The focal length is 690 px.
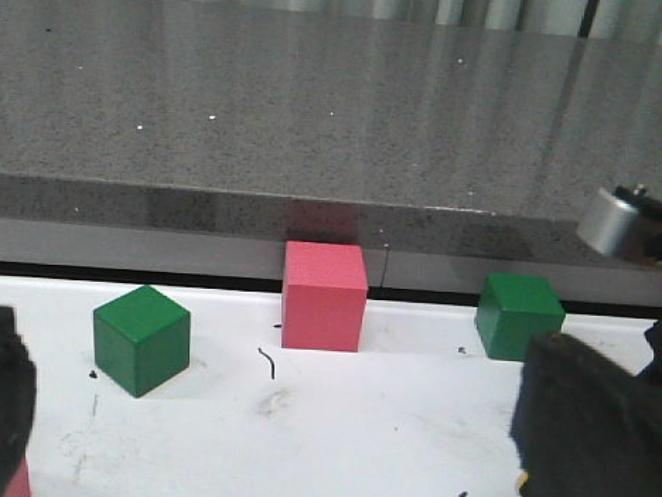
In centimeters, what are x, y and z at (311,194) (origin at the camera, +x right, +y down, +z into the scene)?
(-1.5, -4.3, 54.6)

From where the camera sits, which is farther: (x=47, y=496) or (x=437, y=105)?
(x=437, y=105)

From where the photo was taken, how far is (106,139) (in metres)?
0.586

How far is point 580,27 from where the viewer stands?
3.779ft

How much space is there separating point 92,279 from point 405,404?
27.7cm

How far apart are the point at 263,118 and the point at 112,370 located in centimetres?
29.9

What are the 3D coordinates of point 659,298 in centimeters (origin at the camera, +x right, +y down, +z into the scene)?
(27.9, 4.1, 61.6)

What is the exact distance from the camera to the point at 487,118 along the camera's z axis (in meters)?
0.738

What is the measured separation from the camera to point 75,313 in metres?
0.532

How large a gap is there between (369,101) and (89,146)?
30.8 cm

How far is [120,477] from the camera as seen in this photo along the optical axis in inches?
16.26

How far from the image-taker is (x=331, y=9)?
110.3 cm

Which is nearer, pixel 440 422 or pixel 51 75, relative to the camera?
pixel 440 422

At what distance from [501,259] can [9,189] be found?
0.397 metres

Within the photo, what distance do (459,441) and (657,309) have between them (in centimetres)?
25.7

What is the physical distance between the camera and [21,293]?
0.544m

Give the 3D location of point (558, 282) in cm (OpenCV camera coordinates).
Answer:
(19.1, 2.8, 60.2)

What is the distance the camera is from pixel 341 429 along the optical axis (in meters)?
0.469

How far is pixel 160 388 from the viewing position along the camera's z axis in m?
0.477

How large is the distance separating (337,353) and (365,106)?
301mm

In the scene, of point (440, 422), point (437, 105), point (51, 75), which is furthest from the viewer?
point (437, 105)

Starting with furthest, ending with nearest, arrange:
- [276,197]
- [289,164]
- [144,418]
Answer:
1. [289,164]
2. [276,197]
3. [144,418]
